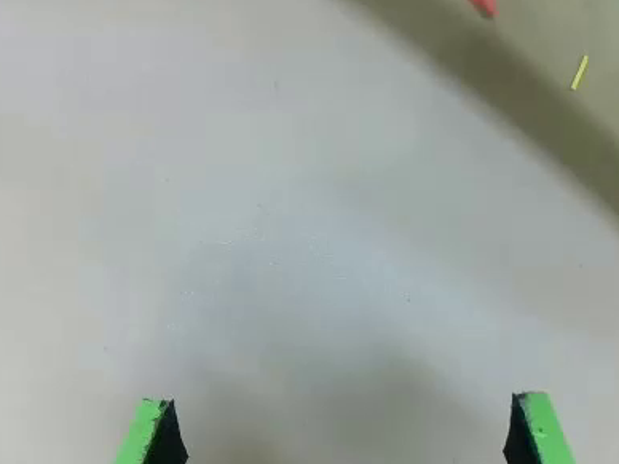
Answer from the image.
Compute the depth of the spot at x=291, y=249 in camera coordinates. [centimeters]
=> Estimated at 24.2 centimeters.
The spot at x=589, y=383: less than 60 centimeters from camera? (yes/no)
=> Yes
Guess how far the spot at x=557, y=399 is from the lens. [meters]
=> Its depth is about 0.243 meters.
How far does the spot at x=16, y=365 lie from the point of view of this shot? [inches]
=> 8.9 inches, roughly.
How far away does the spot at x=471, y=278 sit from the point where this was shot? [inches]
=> The camera is 9.7 inches from the spot at x=471, y=278.
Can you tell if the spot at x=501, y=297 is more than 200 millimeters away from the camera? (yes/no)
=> Yes
